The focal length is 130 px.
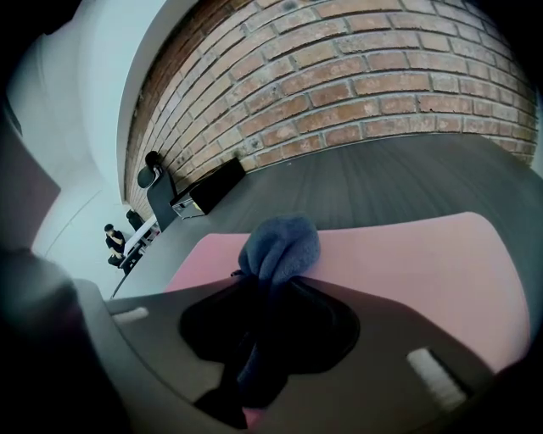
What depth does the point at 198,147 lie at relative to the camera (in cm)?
51.2

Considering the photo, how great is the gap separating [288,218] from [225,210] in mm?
240

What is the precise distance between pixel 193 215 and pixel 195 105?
17.15 inches

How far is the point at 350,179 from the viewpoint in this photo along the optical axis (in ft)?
0.647

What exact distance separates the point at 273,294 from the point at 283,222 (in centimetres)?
6.3

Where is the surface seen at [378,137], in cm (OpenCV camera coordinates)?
(30.5, -21.5, 27.4)

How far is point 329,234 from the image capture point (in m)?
0.136

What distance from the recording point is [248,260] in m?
0.110

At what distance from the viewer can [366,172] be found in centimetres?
19.1

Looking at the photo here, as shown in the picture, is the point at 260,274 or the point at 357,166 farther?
the point at 357,166

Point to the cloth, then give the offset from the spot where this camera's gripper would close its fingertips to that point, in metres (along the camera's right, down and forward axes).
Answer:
[281,245], offset (0.015, -0.025, 0.000)

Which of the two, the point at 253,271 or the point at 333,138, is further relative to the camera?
the point at 333,138

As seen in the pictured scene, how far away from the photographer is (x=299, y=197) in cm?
22.2

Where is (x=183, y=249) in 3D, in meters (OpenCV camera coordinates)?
(-0.207, 0.087, 0.260)

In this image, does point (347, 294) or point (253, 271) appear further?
point (253, 271)

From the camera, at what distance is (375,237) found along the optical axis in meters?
0.107

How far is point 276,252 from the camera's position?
0.103m

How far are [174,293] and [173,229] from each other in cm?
48.7
